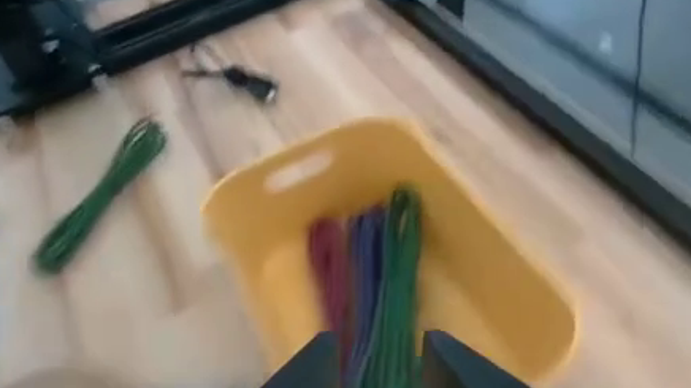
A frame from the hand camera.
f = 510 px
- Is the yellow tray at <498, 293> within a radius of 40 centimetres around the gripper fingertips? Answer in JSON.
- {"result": true}
